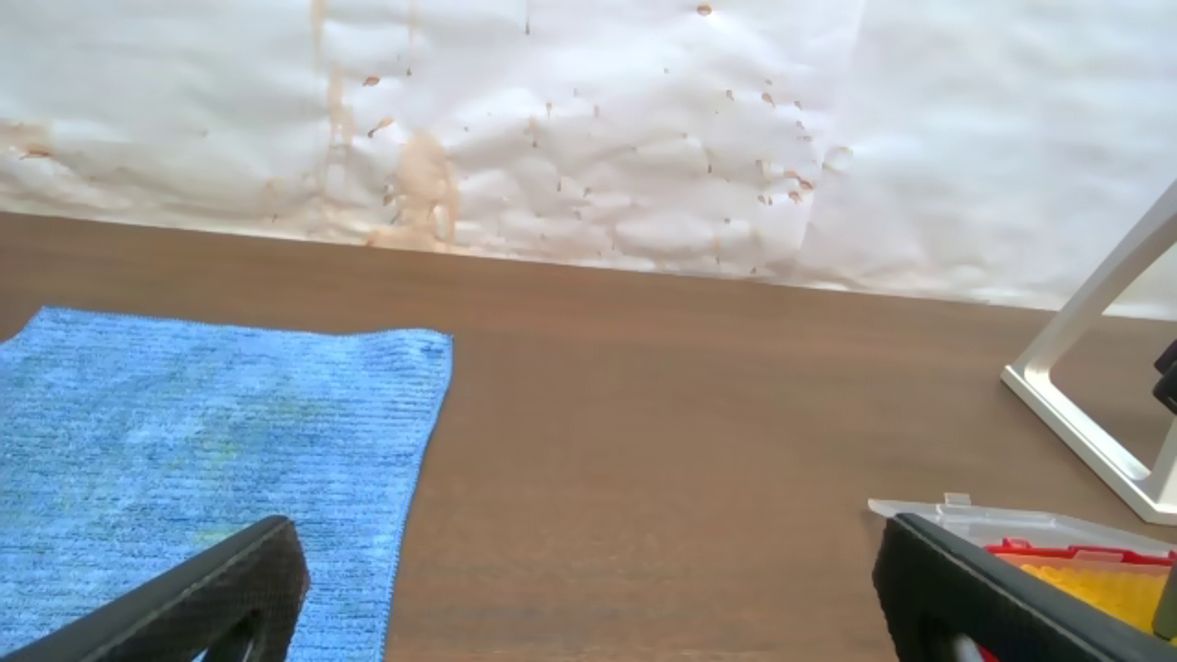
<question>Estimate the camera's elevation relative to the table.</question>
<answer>The camera is at 0.253 meters.</answer>
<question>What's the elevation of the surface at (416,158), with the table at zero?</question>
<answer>Its height is 0.091 meters.</answer>
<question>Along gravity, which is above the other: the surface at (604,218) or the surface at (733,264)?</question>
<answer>It's the surface at (604,218).</answer>
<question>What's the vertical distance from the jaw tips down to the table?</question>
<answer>The tips are 0.174 meters up.</answer>
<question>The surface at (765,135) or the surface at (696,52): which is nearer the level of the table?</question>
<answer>The surface at (765,135) is lower.</answer>
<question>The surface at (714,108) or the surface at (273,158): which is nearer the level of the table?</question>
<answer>The surface at (273,158) is lower.</answer>
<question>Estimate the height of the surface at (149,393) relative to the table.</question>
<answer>It's 0.000 meters up.</answer>
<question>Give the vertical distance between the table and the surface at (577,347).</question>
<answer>Its height is 0.000 meters.</answer>
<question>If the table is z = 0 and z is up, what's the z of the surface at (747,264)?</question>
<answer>It's 0.017 meters up.</answer>
